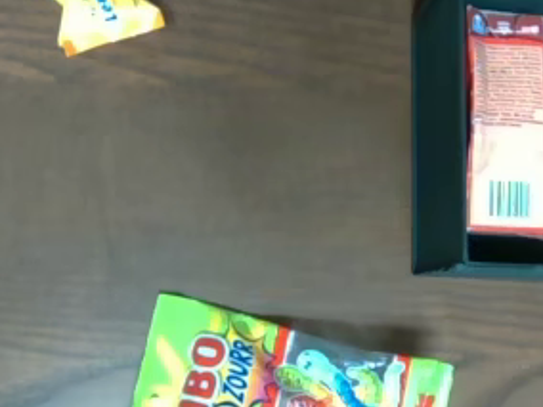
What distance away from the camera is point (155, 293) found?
1.300ft

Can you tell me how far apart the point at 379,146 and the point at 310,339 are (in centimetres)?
13.9

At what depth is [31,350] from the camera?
0.384 metres

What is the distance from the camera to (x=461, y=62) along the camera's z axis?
0.362m

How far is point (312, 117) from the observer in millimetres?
425

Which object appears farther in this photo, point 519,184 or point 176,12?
point 176,12

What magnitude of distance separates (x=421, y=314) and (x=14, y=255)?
26.6 centimetres

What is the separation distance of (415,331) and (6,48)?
0.329m

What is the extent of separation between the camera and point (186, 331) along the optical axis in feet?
1.271

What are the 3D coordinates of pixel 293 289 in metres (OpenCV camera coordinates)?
(0.014, 0.057, 0.404)

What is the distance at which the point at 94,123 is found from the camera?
1.352 ft

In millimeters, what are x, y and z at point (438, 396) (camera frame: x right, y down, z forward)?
(98, 114, 359)

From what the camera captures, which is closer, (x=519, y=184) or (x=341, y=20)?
(x=519, y=184)

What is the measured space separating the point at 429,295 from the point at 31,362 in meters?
0.259

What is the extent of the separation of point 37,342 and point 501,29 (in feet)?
1.159

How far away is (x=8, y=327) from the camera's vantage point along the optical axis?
38.5 cm

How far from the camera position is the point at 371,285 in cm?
40.9

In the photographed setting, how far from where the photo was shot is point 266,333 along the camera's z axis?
388mm

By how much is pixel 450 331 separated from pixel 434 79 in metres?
0.165

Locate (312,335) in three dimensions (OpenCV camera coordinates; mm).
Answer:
(27, 86, 400)
